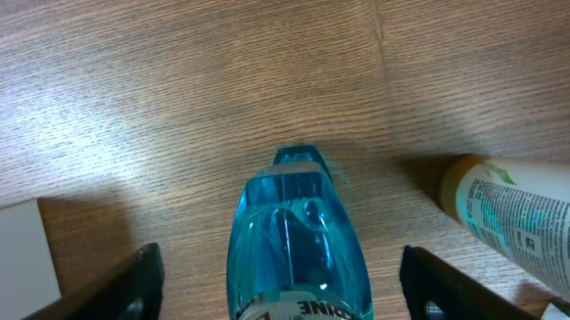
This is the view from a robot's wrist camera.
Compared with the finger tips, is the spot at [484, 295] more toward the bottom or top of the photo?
bottom
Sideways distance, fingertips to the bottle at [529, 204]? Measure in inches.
right 3.8 in
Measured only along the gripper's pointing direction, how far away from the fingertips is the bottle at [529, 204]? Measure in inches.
1.3 in
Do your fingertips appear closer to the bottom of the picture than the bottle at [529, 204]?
yes
